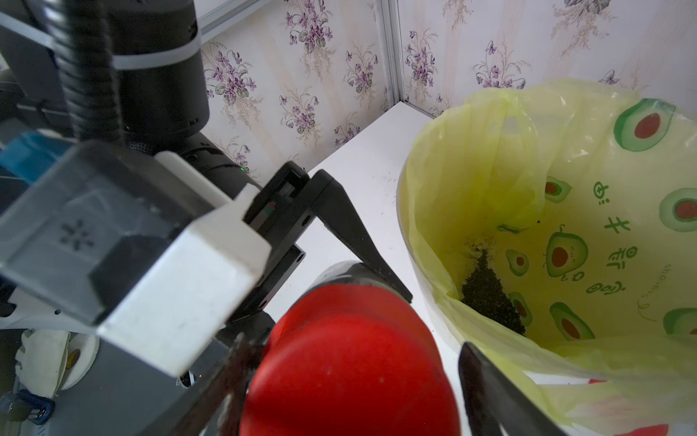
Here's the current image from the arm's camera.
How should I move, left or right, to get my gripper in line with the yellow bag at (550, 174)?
Right, I think.

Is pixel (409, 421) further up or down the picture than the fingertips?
In the picture, pixel (409, 421) appears further down.

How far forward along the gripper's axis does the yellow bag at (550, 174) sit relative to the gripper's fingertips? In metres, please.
Close to 0.232 m.

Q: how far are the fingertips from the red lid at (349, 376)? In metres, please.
approx 0.031 m

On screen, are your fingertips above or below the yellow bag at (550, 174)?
In the image, the fingertips are below the yellow bag at (550, 174).

